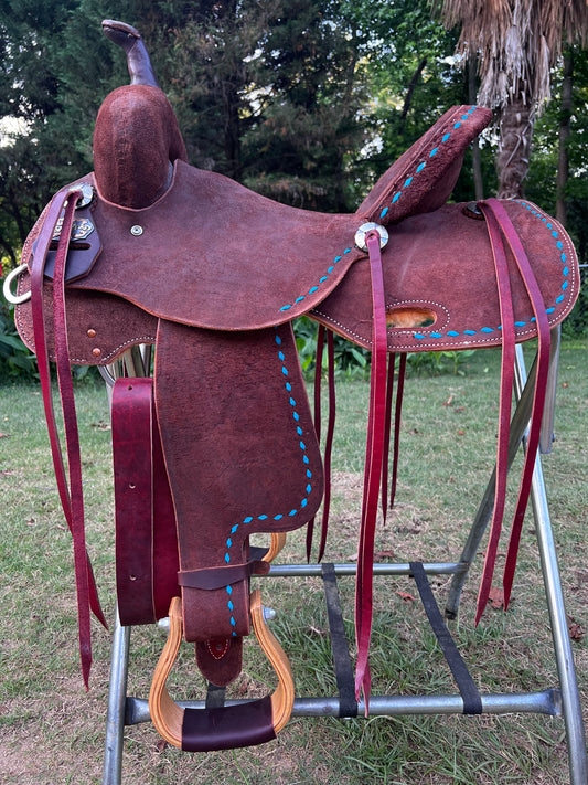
Distance of the metal leg at column 513, row 451 from the lens?
Answer: 1.031 meters
Can you measure the saddle horn at column 136, row 130 to the burgundy leather string at column 71, row 422?
Answer: 0.355 meters
Calculate the distance from the stirrup at column 226, row 717 to the metal leg at column 513, row 451.
Answer: 0.545 meters
Along the viewing direction, how far away is the burgundy leather string at column 71, row 422?
Answer: 0.748 meters
Distance from camera to the saddle horn: does it exceed 1 meter? True or false?
Answer: false
Straight-line distance, the brown leather saddle at column 247, row 353 to the spot at column 66, row 273?
Answer: 0.225 meters
Tell me how far into the scene the stirrup at column 226, row 717 sits, measured from the camera.
Answer: 0.813 meters
depth from camera for the brown leather saddle
Answer: 0.804 meters
